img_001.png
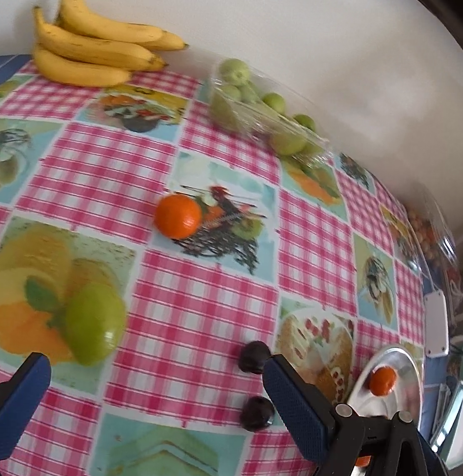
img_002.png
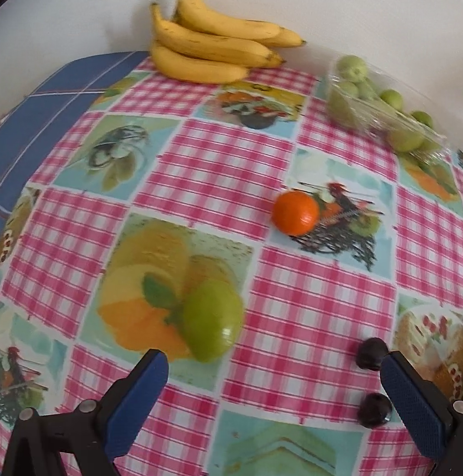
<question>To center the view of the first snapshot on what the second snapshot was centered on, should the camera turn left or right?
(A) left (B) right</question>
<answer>(A) left</answer>
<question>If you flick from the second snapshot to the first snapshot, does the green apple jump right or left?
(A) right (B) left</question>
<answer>(B) left</answer>
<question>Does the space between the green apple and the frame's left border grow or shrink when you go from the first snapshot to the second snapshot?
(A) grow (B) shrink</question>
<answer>(A) grow</answer>
